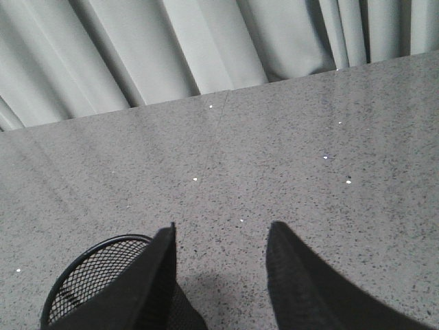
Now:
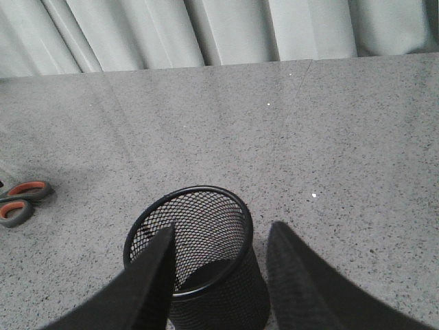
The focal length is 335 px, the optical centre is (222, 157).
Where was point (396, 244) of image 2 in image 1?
hidden
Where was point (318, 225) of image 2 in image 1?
[248, 249]
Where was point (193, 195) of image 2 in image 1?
[112, 247]
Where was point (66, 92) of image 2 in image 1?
out of view
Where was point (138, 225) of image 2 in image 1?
[56, 290]
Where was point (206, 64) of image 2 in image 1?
[131, 106]
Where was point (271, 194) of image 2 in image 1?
[203, 226]
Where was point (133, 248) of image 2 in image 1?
[52, 316]
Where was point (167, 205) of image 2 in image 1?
[87, 263]
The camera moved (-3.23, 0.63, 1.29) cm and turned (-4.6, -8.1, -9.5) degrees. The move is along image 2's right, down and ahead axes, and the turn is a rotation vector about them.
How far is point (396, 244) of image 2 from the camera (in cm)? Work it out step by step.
In image 1: hidden, so can't triangulate
Estimated depth ≈ 28.5 cm
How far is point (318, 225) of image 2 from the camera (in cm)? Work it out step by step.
In image 1: (248, 249)
Lens distortion: small
Without the rotation = (248, 249) rotated by (4.6, 8.1, 9.5) degrees = (282, 229)
Disparity in x = 282 - 318 = -36 px
Pixels from centre = 282 - 222 = 60 px
Depth = (focal length × move right - pixels from centre × move ahead) / disparity = (335 × (-3.23) - 60 × 1.29) / (-36) = (-1082.05 - 77.4) / (-36) = -1159.45 / (-36) = 32.2 cm
